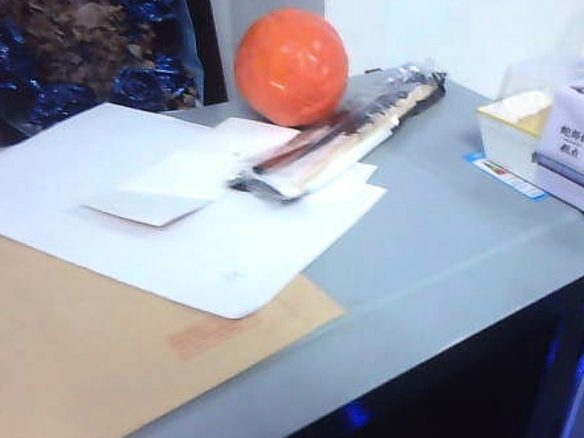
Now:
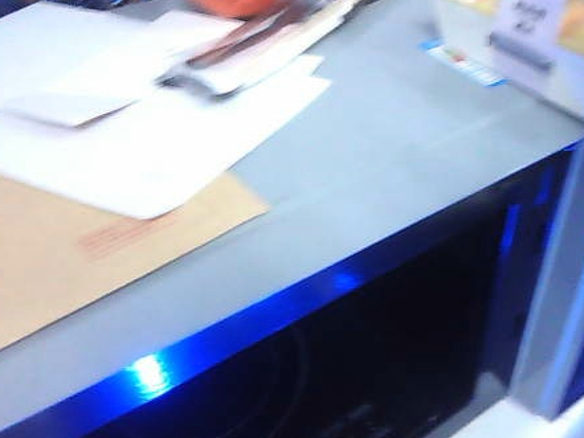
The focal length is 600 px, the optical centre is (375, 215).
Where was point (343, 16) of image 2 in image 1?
[392, 128]
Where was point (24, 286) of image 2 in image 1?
[122, 382]
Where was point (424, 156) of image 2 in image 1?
[482, 265]
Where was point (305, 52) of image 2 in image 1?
[360, 160]
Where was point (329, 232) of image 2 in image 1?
[402, 336]
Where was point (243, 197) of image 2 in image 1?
[319, 300]
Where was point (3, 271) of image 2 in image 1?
[100, 367]
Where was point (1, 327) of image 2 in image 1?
[104, 423]
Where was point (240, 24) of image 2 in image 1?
[298, 132]
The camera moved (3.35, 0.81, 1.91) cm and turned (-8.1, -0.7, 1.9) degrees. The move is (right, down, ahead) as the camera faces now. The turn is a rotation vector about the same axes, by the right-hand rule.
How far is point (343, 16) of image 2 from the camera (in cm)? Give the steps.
Same point in image 1: (392, 128)
Lens distortion: small
Corrected for the turn = (392, 128) rotated by (8.1, 0.7, -1.9) degrees = (396, 38)
Shift in x = 396 - 343 = 53 px
Pixels from centre = 396 - 375 = 21 px
Depth = (focal length · move right - pixels from centre · move ahead) / shift = (600 · 3.35 - 21 · 1.91) / 53 = (2010 - 40.11) / 53 = 1969.89 / 53 = 37.2 cm
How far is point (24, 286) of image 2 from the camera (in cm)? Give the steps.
Same point in image 1: (122, 382)
Lens distortion: small
Corrected for the turn = (122, 382) rotated by (8.1, 0.7, -1.9) degrees = (142, 301)
Shift in x = 142 - 24 = 118 px
Pixels from centre = 142 - 375 = -233 px
Depth = (focal length · move right - pixels from centre · move ahead) / shift = (600 · 3.35 - (-233) · 1.91) / 118 = (2010 - (-445.03)) / 118 = 2455.03 / 118 = 20.8 cm
